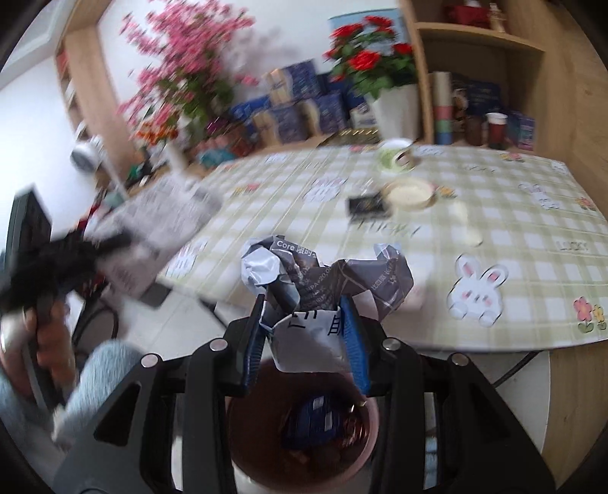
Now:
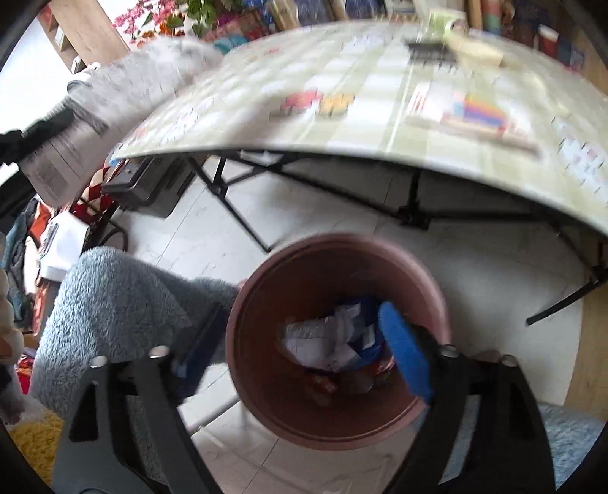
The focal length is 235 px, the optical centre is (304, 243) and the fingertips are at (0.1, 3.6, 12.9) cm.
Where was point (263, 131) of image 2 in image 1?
[245, 297]
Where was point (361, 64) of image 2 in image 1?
[314, 228]
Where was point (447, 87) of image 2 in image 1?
[369, 254]
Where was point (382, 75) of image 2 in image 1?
[325, 244]
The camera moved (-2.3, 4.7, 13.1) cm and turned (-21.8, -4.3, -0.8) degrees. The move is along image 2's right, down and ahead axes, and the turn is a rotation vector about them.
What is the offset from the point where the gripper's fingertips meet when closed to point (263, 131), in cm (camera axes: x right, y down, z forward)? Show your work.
In image 1: (245, 297)
Lens distortion: too large to triangulate
Depth ≈ 18.3 cm
Right of the camera ≈ -3.5 cm
Down from the camera ≈ -9.6 cm
From the fingertips = (right, down, depth) - fingertips = (-3.5, -9.6, 18.3) - (0.1, 3.6, 12.9) = (-3.6, -13.2, 5.4) cm
Between the fingers? no
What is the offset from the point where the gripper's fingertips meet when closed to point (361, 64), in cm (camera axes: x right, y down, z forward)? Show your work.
In image 1: (314, 228)
Lens distortion: too large to triangulate
Depth ≈ 20.8 cm
Right of the camera ≈ 6.6 cm
Down from the camera ≈ -20.8 cm
From the fingertips = (right, down, depth) - fingertips = (6.6, -20.8, 20.8) - (0.1, 3.6, 12.9) = (6.5, -24.4, 7.9) cm
Between the fingers? no
